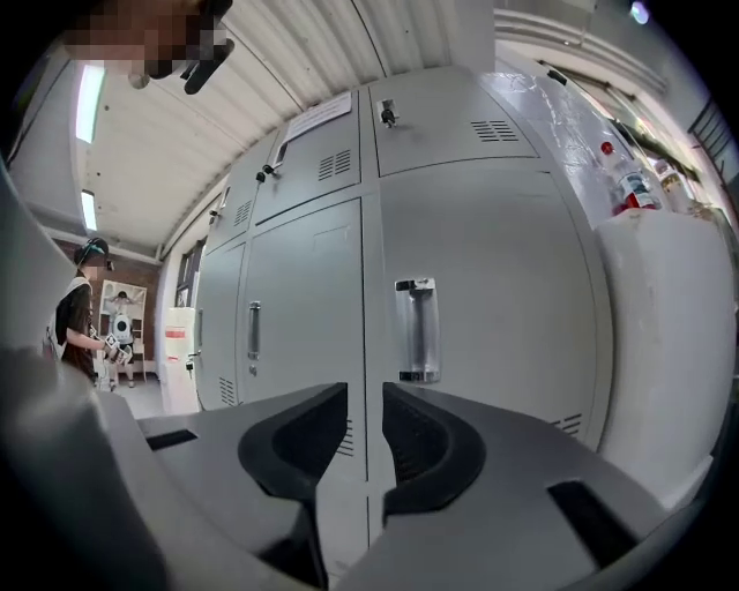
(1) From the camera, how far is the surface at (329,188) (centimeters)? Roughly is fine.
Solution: 28 centimeters
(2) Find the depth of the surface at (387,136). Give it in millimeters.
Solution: 252 millimeters
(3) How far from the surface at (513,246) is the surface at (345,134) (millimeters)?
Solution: 380 millimeters
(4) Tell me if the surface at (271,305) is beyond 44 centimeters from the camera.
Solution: No
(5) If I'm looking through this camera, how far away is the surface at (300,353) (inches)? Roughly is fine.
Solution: 10 inches
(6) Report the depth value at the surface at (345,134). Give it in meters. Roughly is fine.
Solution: 0.29 meters
